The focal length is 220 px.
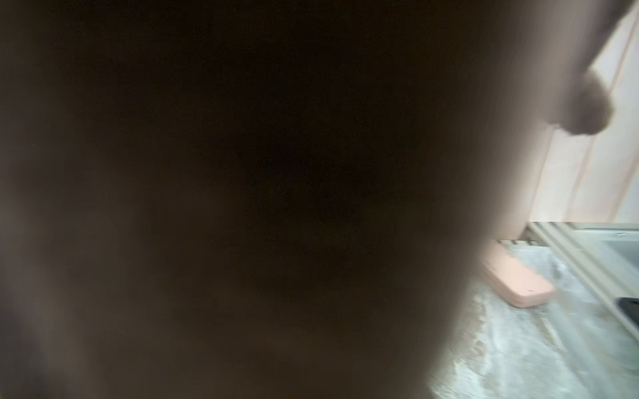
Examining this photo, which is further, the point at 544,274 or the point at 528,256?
the point at 528,256

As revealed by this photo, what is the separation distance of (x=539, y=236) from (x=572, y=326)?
234 millimetres

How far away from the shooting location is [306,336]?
0.063 meters

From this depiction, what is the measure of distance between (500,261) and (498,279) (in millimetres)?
42

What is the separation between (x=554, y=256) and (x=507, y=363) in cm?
28.2

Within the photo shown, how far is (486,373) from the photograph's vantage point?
11.47 inches

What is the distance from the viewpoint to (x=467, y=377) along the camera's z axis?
291 mm

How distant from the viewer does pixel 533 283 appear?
0.359 meters

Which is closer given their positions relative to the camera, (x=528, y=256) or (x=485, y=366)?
(x=485, y=366)

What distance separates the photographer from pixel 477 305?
0.374 metres

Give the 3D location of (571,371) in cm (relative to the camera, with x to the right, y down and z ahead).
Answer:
(32.8, 19.4, 28.2)

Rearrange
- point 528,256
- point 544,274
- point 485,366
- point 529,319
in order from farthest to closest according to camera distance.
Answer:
1. point 528,256
2. point 544,274
3. point 529,319
4. point 485,366

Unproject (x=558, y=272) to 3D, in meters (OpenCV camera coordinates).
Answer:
(0.450, 0.113, 0.409)

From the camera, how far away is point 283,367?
0.212 ft

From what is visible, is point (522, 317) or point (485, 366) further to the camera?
point (522, 317)

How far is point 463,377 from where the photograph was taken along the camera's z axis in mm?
291

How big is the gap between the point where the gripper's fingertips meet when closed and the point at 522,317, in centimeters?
42.9

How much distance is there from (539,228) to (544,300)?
243 millimetres

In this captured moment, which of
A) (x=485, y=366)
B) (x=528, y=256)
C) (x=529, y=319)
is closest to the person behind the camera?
(x=485, y=366)

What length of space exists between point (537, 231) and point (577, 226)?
0.084 m

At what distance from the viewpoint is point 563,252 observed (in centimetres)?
44.8

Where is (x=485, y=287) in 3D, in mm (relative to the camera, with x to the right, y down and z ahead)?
(312, 136, 403)

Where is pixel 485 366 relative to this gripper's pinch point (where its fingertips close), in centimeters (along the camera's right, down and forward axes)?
(23.2, 14.9, 20.4)

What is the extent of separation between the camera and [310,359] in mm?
65

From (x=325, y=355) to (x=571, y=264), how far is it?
0.603 metres
